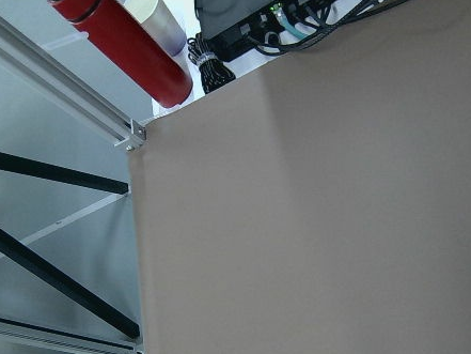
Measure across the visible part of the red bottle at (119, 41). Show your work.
Real size ≈ 5.8 cm
Endpoints: (107, 55), (137, 22)
Size in the image = √((137 − 107)² + (55 − 22)²) = 45 px
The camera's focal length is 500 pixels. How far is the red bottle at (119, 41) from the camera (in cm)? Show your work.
Depth = focal length × real size ÷ size in the image = 500 × 5.8 ÷ 45 = 64.4 cm
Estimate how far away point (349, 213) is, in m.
0.510
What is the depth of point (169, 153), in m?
0.644
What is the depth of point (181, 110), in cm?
65.2
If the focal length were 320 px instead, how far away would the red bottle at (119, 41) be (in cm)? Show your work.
Depth = focal length × real size ÷ size in the image = 320 × 5.8 ÷ 45 = 41.2 cm
